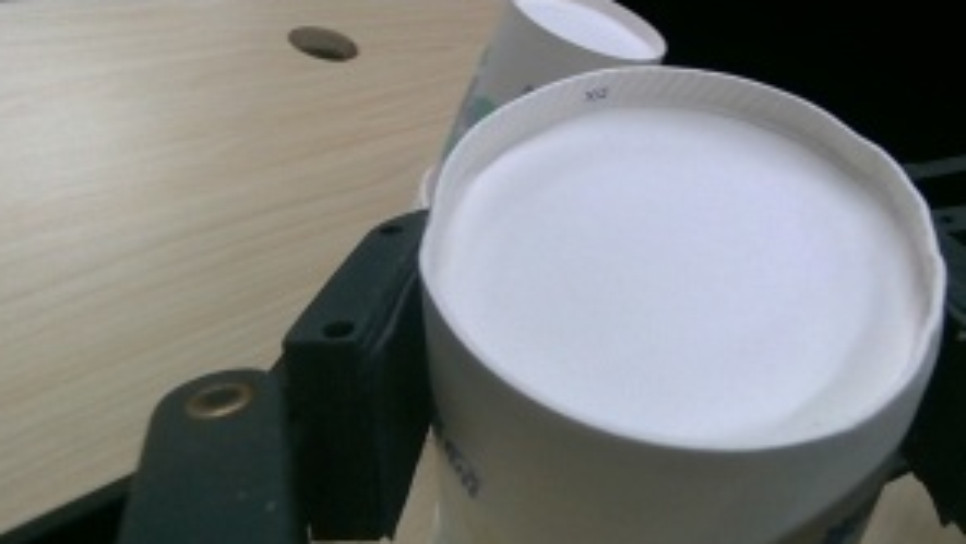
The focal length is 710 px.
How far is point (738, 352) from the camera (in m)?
0.07
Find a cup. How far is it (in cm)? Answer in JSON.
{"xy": [682, 273], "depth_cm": 8.2}
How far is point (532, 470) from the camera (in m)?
0.07
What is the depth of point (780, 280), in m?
0.08
